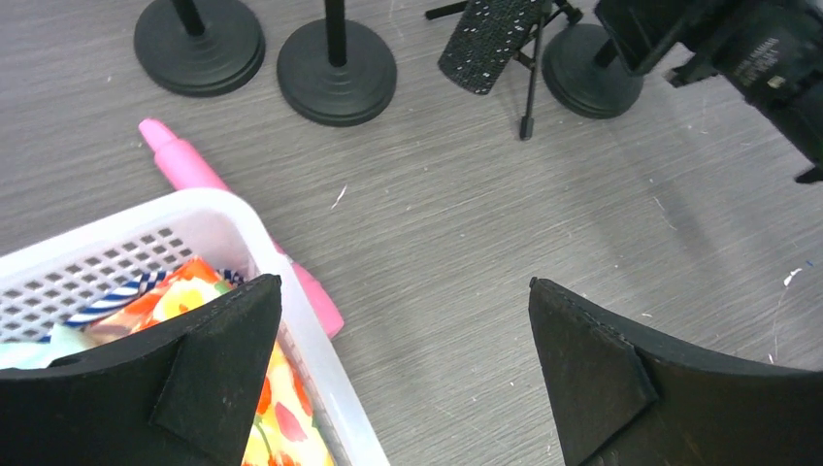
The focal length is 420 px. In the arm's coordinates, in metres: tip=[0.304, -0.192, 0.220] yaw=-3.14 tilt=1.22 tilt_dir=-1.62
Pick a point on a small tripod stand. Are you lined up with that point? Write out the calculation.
Small tripod stand: at (530, 62)
Spot straight below the gripper: (370, 341)
Gap right in the picture ≈ 0.135 m
Gap up in the picture ≈ 0.249 m
Picture right, in the arm's axes = (cos(yaw), sin(yaw)) = (cos(-3.14), sin(-3.14)) = (-1.000, -0.002)
Picture up, in the arm's axes = (-sin(yaw), cos(yaw)) = (0.002, -1.000)
Move = gap right · picture right + gap up · picture up = 0.135 · (-1.000, -0.002) + 0.249 · (0.002, -1.000) = (-0.135, -0.249) m
Target = tip + move = (0.304, -0.192) + (-0.135, -0.249) = (0.169, -0.441) m
Distance to move = √((-0.135)² + (-0.249)²) = 0.283 m
Lined up (within 0.02 m)? 0.283 ≥ 0.02, so no
